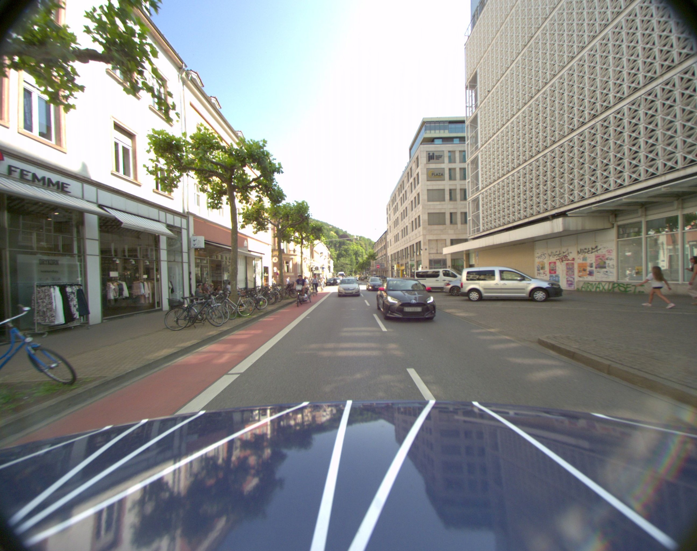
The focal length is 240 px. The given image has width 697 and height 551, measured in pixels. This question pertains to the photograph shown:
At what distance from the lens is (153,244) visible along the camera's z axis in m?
12.2

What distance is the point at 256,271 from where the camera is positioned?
2617 cm

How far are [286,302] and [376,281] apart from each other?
13.0 meters

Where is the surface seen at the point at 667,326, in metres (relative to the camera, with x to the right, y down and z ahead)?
(8.30, 1.26, 6.39)

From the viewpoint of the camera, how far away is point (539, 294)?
36.2ft

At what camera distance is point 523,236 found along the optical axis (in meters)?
16.3

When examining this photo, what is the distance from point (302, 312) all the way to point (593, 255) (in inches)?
669

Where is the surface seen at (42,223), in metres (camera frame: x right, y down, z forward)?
(-14.53, -2.56, 11.57)

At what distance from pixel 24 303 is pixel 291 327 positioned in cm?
769

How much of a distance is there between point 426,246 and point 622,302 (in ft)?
116

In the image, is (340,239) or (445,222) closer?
(340,239)

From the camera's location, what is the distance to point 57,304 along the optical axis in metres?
7.36

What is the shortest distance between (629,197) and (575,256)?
612 cm

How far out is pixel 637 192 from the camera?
11.4 meters

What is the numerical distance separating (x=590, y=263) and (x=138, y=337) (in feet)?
72.5

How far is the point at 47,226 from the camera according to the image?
1219 cm

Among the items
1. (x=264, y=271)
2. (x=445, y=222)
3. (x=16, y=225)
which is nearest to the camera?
(x=16, y=225)

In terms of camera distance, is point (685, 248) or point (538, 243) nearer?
point (685, 248)

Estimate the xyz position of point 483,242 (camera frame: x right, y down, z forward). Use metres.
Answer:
(11.50, -3.03, 21.01)

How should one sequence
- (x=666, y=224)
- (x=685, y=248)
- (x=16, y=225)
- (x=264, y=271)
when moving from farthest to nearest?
(x=264, y=271), (x=666, y=224), (x=685, y=248), (x=16, y=225)

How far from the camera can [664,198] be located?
10459 mm

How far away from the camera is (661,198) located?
34.1 feet
